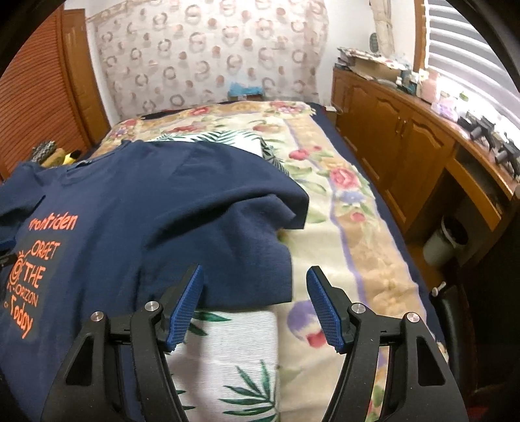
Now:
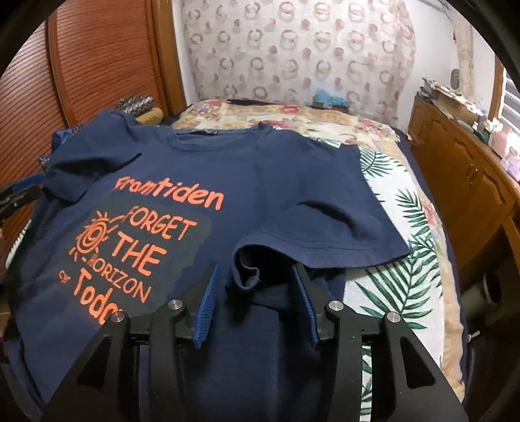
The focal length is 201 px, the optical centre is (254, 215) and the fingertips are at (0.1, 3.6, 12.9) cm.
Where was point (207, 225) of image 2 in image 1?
[65, 242]
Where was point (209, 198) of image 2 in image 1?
[70, 221]
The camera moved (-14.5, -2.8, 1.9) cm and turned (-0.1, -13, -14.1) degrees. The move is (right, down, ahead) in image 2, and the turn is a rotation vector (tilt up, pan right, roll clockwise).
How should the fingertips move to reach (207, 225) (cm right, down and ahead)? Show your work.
Same point in image 1: (65, 242)
Lens distortion: too large to triangulate
Depth by eye ≈ 18.7 cm
Right of the camera = (x − centre x) × depth / focal length = (207 − 254) × 18.7 / 201 = -4.4 cm
Down from the camera = (y − centre y) × depth / focal length = (225 − 215) × 18.7 / 201 = 0.9 cm
From the fingertips = (right, down, depth) − fingertips = (-4.4, 0.9, 18.7) − (0.1, 3.6, 12.9) = (-4.5, -2.7, 5.8) cm
Between the fingers? no
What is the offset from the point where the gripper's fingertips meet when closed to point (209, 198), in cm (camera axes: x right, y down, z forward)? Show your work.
Same point in image 1: (70, 221)
Lens distortion: too large to triangulate
Depth by eye ≈ 21.3 cm
Right of the camera = (x − centre x) × depth / focal length = (209 − 254) × 21.3 / 201 = -4.8 cm
Down from the camera = (y − centre y) × depth / focal length = (198 − 215) × 21.3 / 201 = -1.8 cm
From the fingertips = (right, down, depth) − fingertips = (-4.8, -1.8, 21.3) − (0.1, 3.6, 12.9) = (-4.9, -5.4, 8.4) cm
Between the fingers? no
